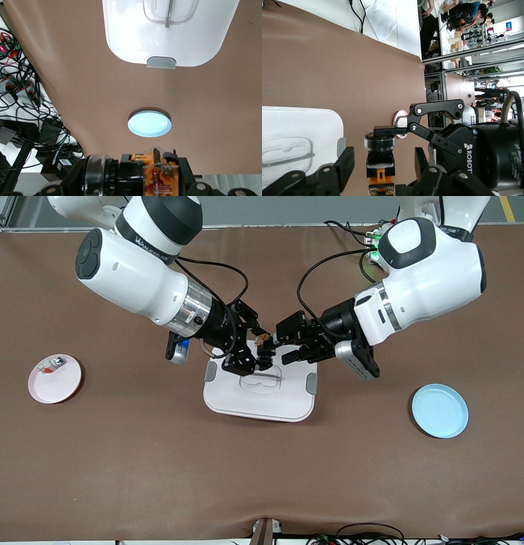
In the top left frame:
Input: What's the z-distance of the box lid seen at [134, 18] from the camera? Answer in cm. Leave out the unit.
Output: 37.2
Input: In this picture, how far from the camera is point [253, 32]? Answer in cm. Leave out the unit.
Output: 52.2
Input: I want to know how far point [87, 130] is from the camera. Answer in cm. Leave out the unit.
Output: 96.0
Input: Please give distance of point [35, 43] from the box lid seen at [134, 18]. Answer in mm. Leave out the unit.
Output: 376
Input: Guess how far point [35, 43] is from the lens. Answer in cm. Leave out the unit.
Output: 61.3
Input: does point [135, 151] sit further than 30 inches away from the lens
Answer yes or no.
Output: yes
